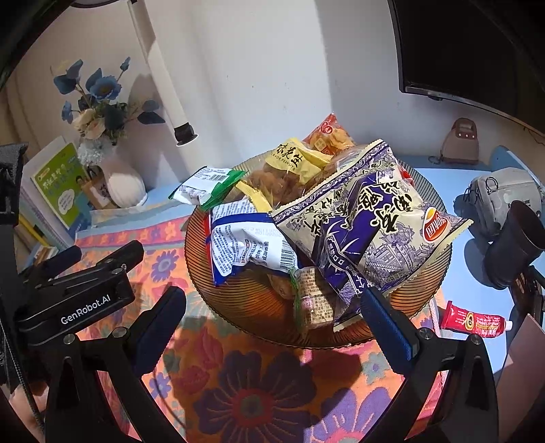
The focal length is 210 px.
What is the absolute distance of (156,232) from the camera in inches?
13.02

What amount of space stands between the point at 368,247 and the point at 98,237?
1.794 ft

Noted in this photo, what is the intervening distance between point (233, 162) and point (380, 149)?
0.330 meters

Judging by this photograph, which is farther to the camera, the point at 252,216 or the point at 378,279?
the point at 252,216

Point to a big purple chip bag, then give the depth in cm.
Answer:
[368,232], 11.3 cm

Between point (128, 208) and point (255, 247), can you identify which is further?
point (128, 208)

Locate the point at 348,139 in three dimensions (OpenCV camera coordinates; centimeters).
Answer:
(9.8, -10.9, 23.6)

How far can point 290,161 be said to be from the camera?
19.1cm

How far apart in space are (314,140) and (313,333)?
22.1cm

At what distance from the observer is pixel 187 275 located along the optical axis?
25.5cm

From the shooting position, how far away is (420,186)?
7.53 inches

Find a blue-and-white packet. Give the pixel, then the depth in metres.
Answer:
(245, 245), 0.179 metres

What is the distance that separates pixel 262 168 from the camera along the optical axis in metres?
0.208

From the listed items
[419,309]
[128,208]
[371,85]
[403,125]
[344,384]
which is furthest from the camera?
[128,208]

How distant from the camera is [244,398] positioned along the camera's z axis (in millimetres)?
138

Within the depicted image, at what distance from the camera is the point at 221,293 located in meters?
0.174

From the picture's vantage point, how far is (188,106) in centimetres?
33.3

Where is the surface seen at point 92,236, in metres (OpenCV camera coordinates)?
(-0.460, 0.026, 0.391)

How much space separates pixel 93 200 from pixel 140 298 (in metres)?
0.386
